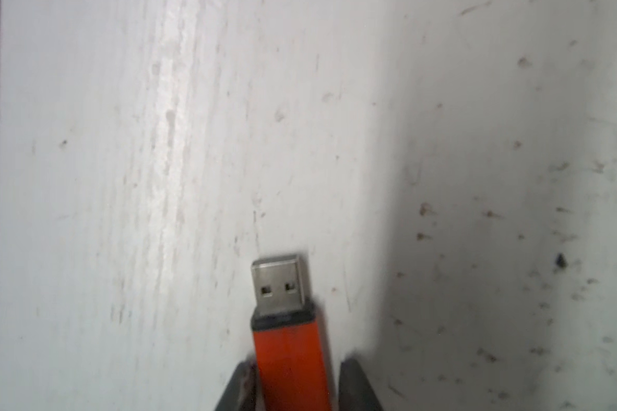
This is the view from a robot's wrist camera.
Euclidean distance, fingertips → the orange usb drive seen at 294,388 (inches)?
The gap is 0.2 in.
